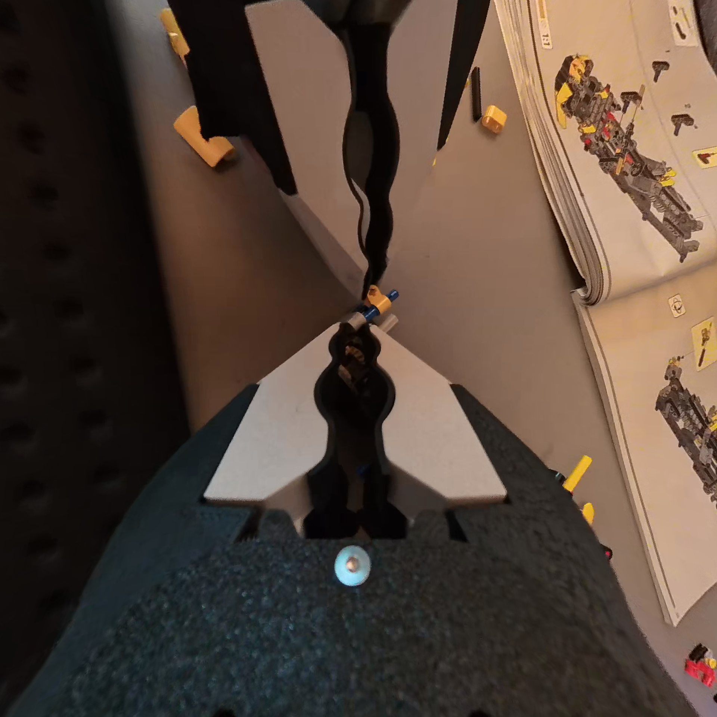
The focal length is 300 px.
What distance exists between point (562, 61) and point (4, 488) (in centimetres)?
38.9

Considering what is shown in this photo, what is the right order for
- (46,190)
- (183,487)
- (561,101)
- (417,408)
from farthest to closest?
(561,101) → (46,190) → (417,408) → (183,487)

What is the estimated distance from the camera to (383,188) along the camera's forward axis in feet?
0.384

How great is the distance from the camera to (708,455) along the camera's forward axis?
0.251m

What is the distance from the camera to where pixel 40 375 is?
11.3cm

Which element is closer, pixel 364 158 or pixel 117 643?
pixel 117 643

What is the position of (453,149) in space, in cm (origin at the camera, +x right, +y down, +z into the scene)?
(6.0, -13.2, 19.0)

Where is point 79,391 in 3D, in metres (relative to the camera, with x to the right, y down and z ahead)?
(-0.108, 0.013, 0.117)

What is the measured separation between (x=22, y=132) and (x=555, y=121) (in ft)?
0.946

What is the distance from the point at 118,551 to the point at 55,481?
93 millimetres

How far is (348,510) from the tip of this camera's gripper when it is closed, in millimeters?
100

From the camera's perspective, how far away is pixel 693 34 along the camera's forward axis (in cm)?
25.3

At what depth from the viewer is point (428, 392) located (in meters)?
0.092

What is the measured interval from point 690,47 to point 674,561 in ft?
1.380

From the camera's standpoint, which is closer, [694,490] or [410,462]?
[410,462]

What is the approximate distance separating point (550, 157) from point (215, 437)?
262 millimetres

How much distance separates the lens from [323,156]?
95mm

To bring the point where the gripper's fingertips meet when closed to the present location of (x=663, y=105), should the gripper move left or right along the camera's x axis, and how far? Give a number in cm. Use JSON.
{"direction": "right", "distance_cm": 23.9}

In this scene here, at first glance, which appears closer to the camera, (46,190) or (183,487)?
(183,487)

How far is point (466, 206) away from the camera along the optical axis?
0.630 feet

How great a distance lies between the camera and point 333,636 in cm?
4.2

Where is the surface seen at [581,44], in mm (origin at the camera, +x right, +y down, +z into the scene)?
(161, -227, 218)

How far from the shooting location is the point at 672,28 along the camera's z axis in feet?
0.805

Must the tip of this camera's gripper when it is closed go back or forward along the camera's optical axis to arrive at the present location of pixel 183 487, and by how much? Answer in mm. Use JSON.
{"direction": "back", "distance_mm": 87}

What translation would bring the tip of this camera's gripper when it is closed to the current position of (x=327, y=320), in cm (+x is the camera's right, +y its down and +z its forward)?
(-1.6, -0.6, 1.3)

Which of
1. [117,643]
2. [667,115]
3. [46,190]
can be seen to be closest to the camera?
[117,643]

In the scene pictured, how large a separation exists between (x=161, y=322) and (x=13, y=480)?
0.076 meters
